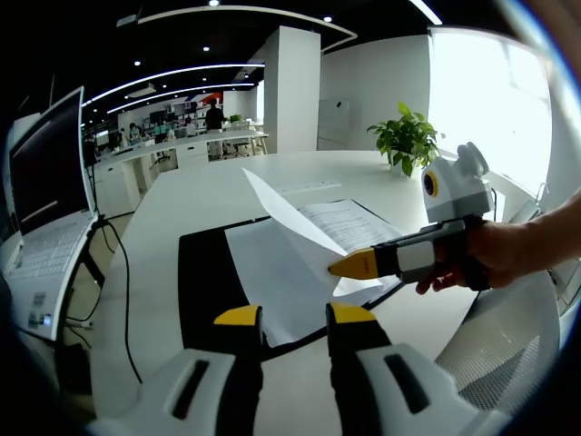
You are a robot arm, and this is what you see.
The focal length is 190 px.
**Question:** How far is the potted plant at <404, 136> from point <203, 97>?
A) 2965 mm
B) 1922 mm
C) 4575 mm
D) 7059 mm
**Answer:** D) 7059 mm

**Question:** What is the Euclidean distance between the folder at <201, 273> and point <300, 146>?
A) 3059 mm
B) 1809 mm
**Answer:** A) 3059 mm

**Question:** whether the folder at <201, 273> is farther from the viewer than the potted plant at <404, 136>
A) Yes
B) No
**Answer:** B) No

